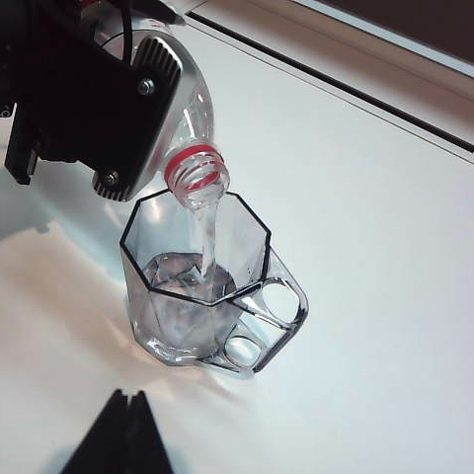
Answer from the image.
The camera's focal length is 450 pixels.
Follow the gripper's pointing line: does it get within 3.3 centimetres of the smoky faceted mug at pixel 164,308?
No.

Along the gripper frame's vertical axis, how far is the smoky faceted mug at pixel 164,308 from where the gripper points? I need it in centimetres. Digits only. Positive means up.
-7

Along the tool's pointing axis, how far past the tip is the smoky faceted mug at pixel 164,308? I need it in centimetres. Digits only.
12

